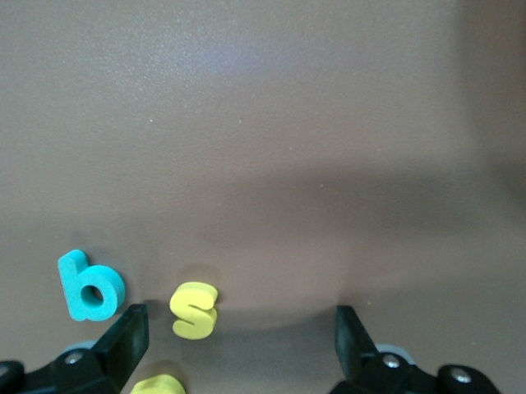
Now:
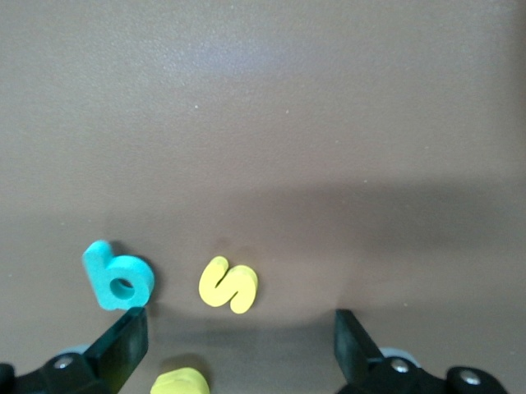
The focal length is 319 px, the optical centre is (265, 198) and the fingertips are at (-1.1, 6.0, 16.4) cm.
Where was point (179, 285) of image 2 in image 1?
[153, 291]
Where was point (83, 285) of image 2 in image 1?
[57, 292]
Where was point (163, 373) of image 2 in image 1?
[139, 381]
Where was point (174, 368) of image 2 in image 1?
[150, 376]
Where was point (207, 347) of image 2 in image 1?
[182, 354]
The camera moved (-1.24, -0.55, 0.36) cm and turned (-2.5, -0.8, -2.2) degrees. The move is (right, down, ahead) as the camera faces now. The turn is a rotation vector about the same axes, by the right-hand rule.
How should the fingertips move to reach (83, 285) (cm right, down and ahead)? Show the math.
Match in image 1: (57, 292)
Lens distortion: small
With the camera's turn undone = (57, 292) rotated by (2.5, 0.8, 2.2) degrees = (62, 269)
Shift in x = 62 - 83 = -21 px
Pixels from centre = 62 - 265 = -203 px
Depth = (focal length * move right - pixels from centre * move ahead) / shift = (319 * (-1.24) - (-203) * 0.36) / (-21) = (-395.56 - (-73.08)) / (-21) = -322.48 / (-21) = 15.4 cm
Right of the camera: about -8.9 cm
Down from the camera: about 4.3 cm
Offset = (right, down, depth) - fingertips = (-8.9, 4.3, 15.4) - (-1.1, 6.0, 16.4) = (-7.8, -1.7, -1.0) cm
Would closing now pinch that exact spot? no
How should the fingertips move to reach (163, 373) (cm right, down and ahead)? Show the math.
Match in image 1: (139, 381)
Lens distortion: small
With the camera's turn undone = (139, 381) rotated by (2.5, 0.8, 2.2) degrees = (141, 357)
Shift in x = 141 - 163 = -22 px
Pixels from centre = 141 - 265 = -124 px
Depth = (focal length * move right - pixels from centre * move ahead) / shift = (319 * (-1.24) - (-124) * 0.36) / (-22) = (-395.56 - (-44.64)) / (-22) = -350.92 / (-22) = 16.0 cm
Right of the camera = (x - centre x) * depth / focal length = (163 - 265) * 16.0 / 319 = -5.1 cm
Down from the camera = (y - centre y) * depth / focal length = (373 - 198) * 16.0 / 319 = 8.8 cm
Offset = (right, down, depth) - fingertips = (-5.1, 8.8, 16.0) - (-1.1, 6.0, 16.4) = (-4.0, 2.8, -0.4) cm
Would closing now pinch that exact spot? no
